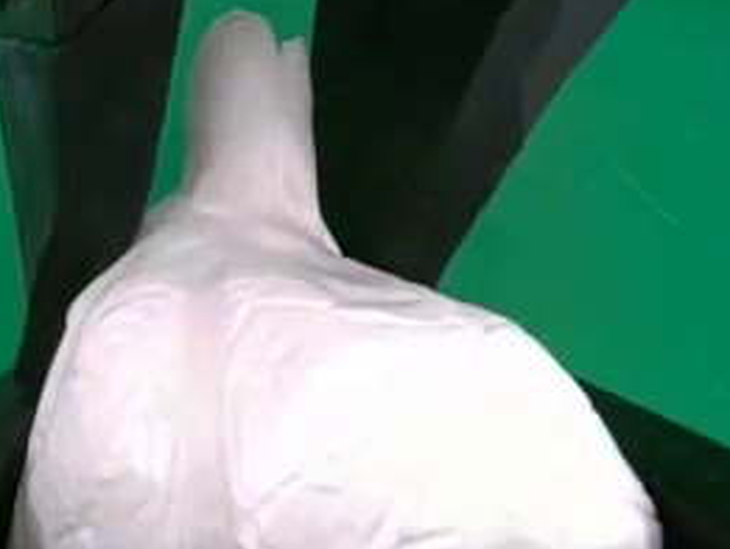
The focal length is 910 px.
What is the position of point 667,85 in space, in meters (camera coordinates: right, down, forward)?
(0.066, -0.043, 0.224)

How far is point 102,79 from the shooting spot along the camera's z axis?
0.081 m

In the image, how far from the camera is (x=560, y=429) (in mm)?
73

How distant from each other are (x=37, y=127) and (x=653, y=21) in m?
0.181

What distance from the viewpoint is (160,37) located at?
0.266 feet

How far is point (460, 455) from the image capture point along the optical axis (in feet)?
0.228

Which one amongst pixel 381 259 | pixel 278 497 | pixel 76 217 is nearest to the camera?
pixel 278 497

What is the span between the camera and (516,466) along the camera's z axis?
2.77 inches

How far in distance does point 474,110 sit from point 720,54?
148 mm

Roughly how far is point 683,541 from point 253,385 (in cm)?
3.3

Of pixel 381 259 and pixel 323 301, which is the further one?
pixel 381 259

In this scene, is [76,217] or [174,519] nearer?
[174,519]

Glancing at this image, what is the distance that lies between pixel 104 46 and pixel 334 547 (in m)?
0.047

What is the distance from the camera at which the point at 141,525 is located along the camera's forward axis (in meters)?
0.066

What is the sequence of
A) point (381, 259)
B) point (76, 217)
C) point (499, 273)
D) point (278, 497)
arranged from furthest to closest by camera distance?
point (499, 273) → point (381, 259) → point (76, 217) → point (278, 497)

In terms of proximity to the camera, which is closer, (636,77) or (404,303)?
(404,303)

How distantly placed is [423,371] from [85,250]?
3.8 cm

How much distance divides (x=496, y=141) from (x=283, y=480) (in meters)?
0.052

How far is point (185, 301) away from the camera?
78 mm

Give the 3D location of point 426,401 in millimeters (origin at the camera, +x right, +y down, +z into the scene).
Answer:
(4, 10, 71)

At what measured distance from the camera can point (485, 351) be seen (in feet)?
0.249

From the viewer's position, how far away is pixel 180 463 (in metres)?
0.068

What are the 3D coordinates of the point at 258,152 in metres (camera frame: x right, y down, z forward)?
(-0.011, -0.013, 0.094)
